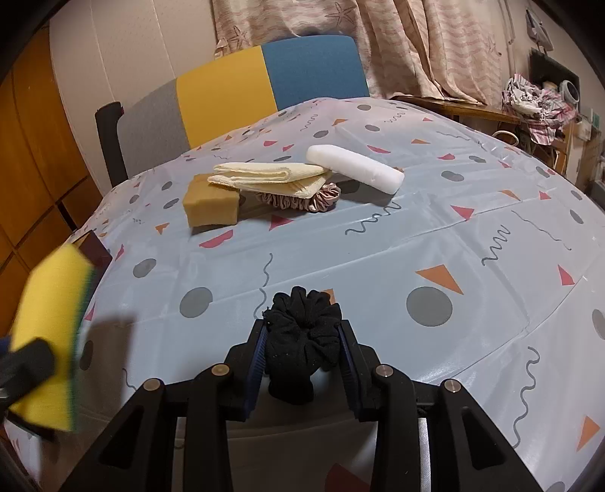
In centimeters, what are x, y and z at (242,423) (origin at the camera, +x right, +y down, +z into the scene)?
(-3.1, 8.3, 9.8)

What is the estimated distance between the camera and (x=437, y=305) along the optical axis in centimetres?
12.7

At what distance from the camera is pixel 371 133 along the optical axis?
1.151 feet

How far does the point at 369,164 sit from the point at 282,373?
197 mm

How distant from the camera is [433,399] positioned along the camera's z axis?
6.3 centimetres

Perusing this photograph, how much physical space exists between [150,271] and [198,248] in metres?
0.06

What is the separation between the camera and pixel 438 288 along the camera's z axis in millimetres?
135

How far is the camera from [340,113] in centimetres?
42.0

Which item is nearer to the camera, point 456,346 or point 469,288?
point 456,346

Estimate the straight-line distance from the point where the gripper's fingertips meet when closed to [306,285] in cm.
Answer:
4.0

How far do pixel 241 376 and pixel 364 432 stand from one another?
2.54 inches

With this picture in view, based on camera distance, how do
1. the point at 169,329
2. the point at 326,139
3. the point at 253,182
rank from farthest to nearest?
the point at 326,139 > the point at 253,182 > the point at 169,329

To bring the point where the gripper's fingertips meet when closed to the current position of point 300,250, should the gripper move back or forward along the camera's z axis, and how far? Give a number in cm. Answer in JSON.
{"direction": "forward", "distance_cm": 6.0}

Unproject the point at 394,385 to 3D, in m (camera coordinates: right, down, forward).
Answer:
(0.033, 0.042, 0.069)

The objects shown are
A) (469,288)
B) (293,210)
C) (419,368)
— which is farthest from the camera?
(293,210)

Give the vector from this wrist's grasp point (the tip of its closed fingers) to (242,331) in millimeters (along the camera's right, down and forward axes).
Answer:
(-39, 7, 14)

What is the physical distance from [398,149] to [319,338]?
0.33 meters

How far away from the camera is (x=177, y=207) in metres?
0.31

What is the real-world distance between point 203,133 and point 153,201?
1.841ft

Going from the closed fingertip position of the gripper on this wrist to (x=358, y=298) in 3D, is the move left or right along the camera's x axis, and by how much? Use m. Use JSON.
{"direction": "right", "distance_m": 0.036}

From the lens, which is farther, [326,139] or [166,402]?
[326,139]

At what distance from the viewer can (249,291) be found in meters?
0.17

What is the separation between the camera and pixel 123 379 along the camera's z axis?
4.74 inches

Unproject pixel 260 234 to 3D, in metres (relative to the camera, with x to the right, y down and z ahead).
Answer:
(-0.039, -0.029, 0.217)

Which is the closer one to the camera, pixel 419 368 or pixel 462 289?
pixel 419 368

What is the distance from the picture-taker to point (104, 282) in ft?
0.70

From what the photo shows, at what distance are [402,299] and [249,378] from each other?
105 millimetres
